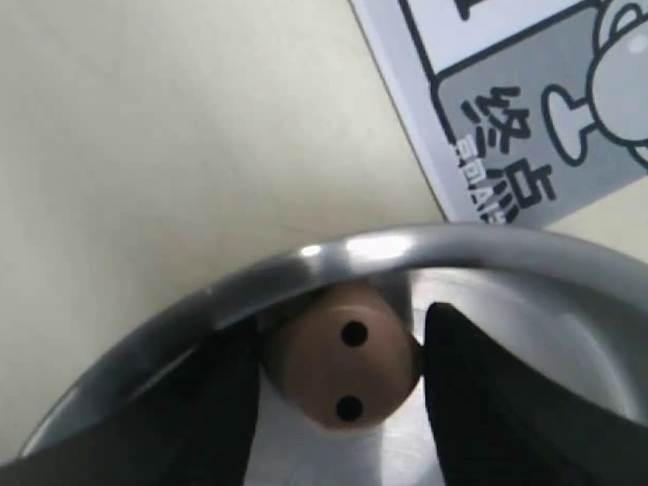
Q1. Find the depth of the spot at [212, 67]. Use millimeters.
A1. 120

Q2. For this image, determine the depth of the spot at [454, 209]. Use millimeters.
A2. 134

Q3. Is the spot at [535, 115] out past 80mm from the camera?
A3. yes

Q4. How far off is the spot at [339, 69] from whoever took this picture, in millimeters?
A4. 124

Q5. Depth of the spot at [40, 284] from the viewer, in millimeters?
A5. 126

Q6. what is distance of the spot at [247, 382] to the camera
Use millimeters.
A6. 106

